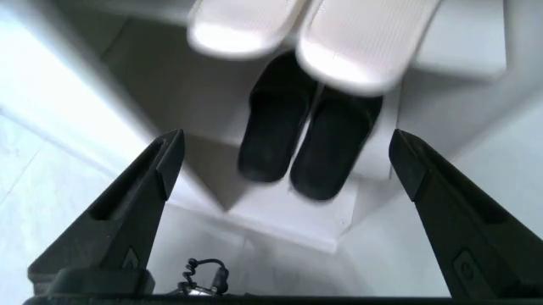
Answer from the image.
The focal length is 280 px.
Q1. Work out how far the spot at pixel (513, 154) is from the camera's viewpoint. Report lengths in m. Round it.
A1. approx. 0.15 meters

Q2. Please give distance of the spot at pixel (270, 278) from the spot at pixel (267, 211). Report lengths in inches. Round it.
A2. approx. 9 inches

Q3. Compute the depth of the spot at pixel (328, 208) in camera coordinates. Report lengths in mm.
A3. approx. 630 millimeters

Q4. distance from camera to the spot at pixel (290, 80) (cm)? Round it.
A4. approx. 44 centimeters

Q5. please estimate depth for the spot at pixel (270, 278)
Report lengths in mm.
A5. approx. 734 millimeters

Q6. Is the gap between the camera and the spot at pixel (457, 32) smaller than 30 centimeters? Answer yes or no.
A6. yes

